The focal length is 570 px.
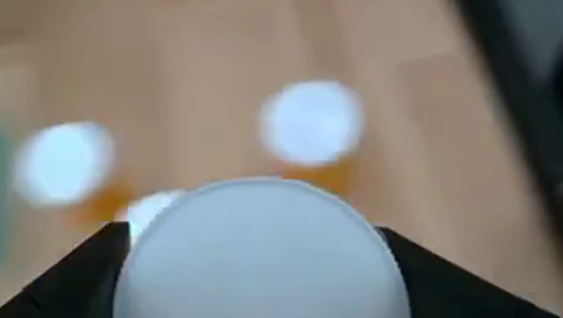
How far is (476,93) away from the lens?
368mm

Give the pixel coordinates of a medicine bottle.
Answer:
(263,303)

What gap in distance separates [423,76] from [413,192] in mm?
82

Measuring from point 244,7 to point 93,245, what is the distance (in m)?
0.342

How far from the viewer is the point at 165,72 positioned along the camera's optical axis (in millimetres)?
392

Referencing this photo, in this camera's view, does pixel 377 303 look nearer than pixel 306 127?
Yes

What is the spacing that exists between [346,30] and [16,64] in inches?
9.56

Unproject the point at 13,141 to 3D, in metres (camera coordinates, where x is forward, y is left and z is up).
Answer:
(0.374, 0.187, 0.012)

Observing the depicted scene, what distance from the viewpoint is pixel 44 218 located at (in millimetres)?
345

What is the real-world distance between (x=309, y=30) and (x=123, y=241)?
12.69 inches

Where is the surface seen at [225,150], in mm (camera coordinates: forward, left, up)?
(360, 37, 6)

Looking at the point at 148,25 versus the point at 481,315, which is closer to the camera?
the point at 481,315

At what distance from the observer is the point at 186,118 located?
0.374 meters

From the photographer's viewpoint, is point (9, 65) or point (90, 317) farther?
point (9, 65)

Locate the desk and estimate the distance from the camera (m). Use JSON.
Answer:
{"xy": [216, 2], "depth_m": 0.418}

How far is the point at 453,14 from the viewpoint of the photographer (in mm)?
398

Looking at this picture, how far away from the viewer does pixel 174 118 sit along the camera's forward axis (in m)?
0.374

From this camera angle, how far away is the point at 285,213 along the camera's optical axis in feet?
0.359

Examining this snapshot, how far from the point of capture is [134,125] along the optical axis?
37.3 centimetres
